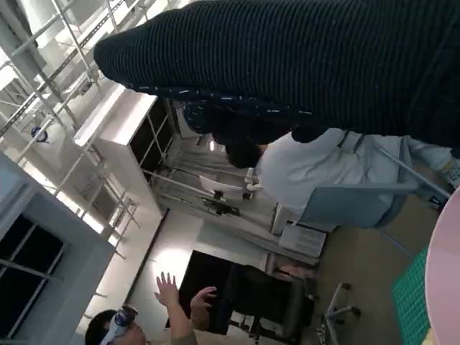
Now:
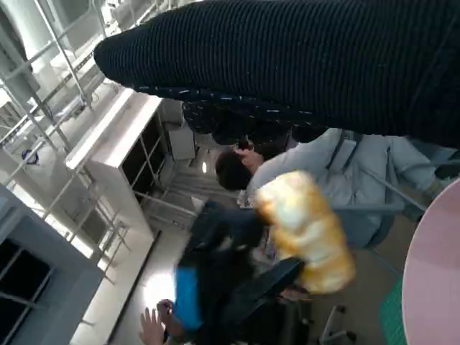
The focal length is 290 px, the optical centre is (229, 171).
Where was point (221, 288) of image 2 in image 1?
moved
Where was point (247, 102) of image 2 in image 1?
on the gripper
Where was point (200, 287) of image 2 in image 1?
moved
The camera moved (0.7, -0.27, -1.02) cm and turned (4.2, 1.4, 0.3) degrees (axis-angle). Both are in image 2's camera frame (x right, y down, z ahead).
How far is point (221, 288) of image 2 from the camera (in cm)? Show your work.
Match in image 1: it moved, so can't triangulate
Estimated depth ≈ 19.6 cm
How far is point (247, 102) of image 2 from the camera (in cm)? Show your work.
Match in image 1: it moves with the camera, so can't triangulate
Estimated depth ≈ 7.7 cm
